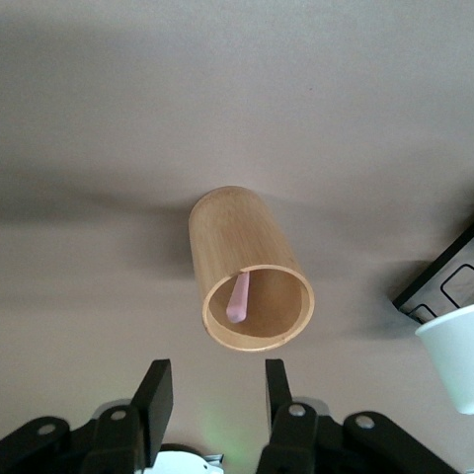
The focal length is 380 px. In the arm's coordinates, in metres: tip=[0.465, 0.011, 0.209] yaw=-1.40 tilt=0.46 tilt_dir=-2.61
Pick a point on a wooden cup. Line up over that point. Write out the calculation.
Wooden cup: pixel (236, 237)
Where the gripper would land: (188, 186)
Error right in the image ~ 0.029 m
Error up in the image ~ -0.004 m
Image right, in the arm's axes = (cos(yaw), sin(yaw)) = (cos(-1.40), sin(-1.40)) = (0.170, -0.985)
Image up, in the arm's axes = (-sin(yaw), cos(yaw)) = (0.985, 0.170)
Move = error right * image right + error up * image up = 0.029 * (0.170, -0.985) + (-0.004) * (0.985, 0.170) = (0.001, -0.029) m
Target = tip + move = (0.465, 0.011) + (0.001, -0.029) = (0.466, -0.018) m
Distance to move = sqrt(0.001**2 + (-0.029)**2) = 0.029 m
Lined up before moving (within 0.02 m)? 0.029 >= 0.02, so no
